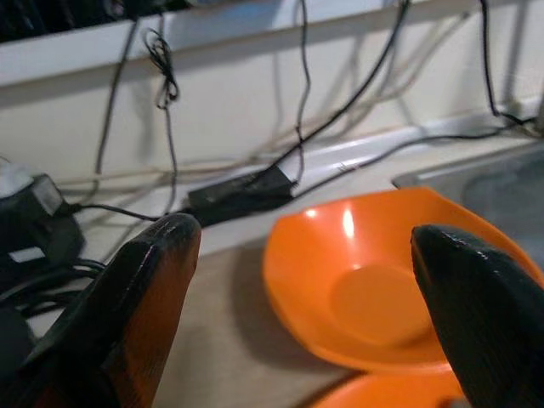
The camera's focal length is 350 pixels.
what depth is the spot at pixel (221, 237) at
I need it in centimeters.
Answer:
41.5cm
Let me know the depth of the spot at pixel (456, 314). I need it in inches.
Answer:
3.0in
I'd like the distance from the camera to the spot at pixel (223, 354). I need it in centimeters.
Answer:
27.7cm
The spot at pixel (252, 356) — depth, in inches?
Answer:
10.6in
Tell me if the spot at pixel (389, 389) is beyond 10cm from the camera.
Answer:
yes
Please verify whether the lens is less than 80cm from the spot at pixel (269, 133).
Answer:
yes
